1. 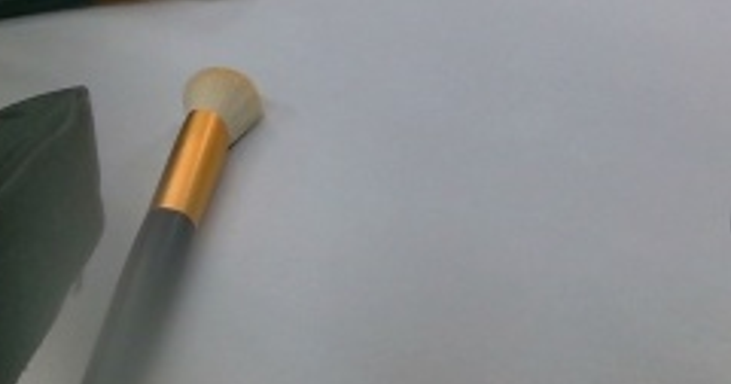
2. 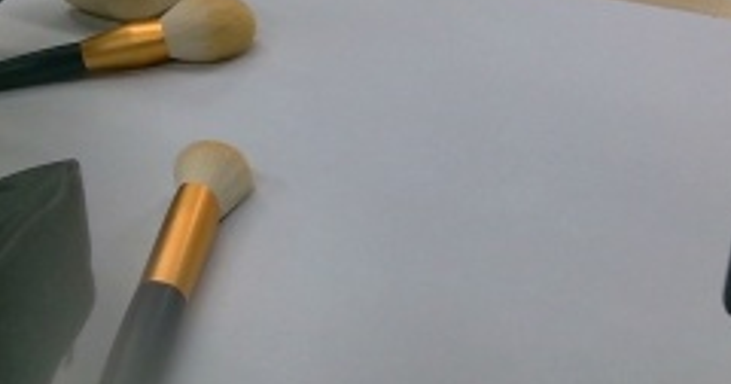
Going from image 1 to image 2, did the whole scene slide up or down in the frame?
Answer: Down.
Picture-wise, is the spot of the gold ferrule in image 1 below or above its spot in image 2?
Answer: Above.
